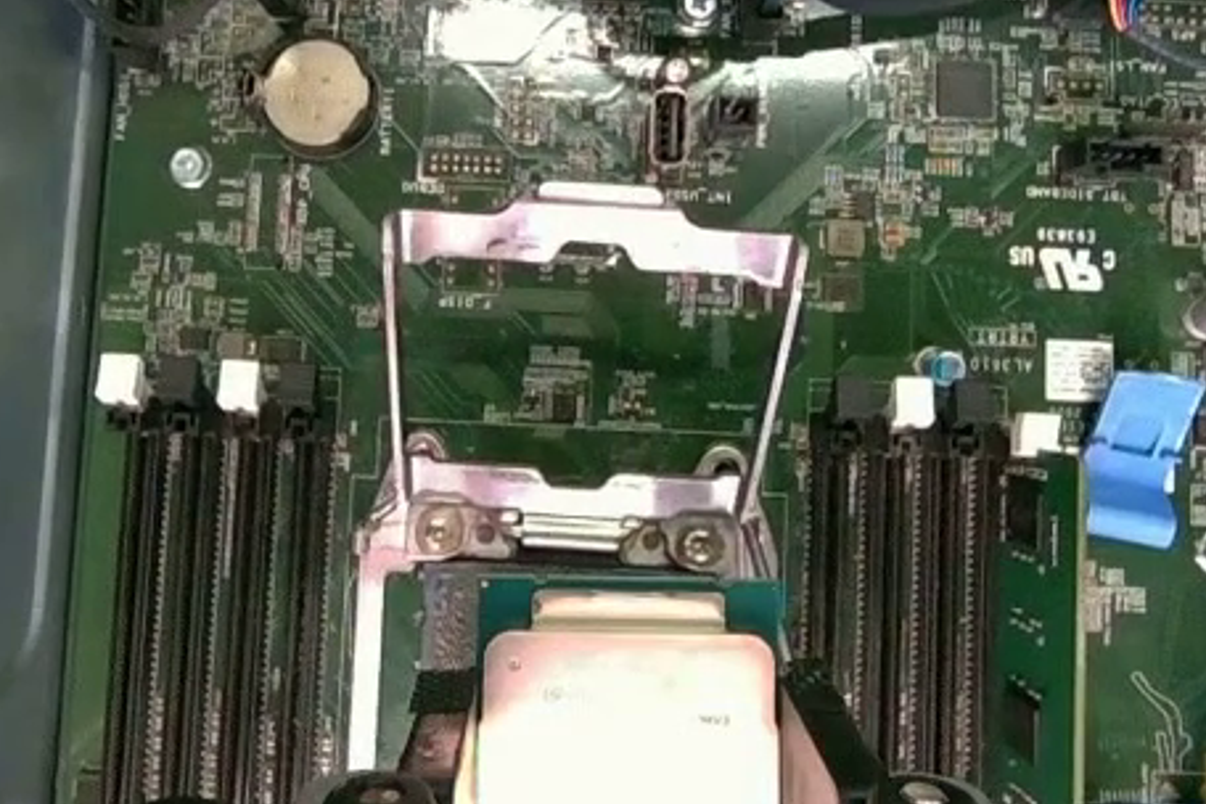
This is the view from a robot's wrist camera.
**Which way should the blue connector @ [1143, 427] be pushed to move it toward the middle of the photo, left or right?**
left

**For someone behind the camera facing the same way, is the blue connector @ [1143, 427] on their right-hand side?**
yes

